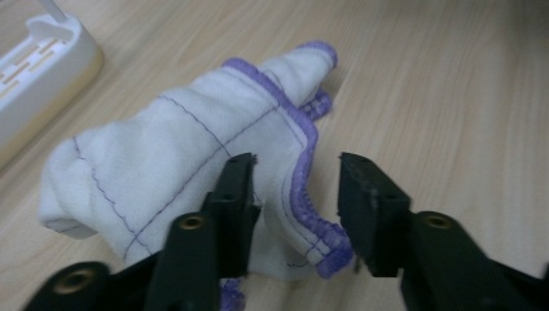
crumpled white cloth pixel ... <188, 156>
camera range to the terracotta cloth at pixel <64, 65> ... can't see any terracotta cloth
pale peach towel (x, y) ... pale peach towel not visible
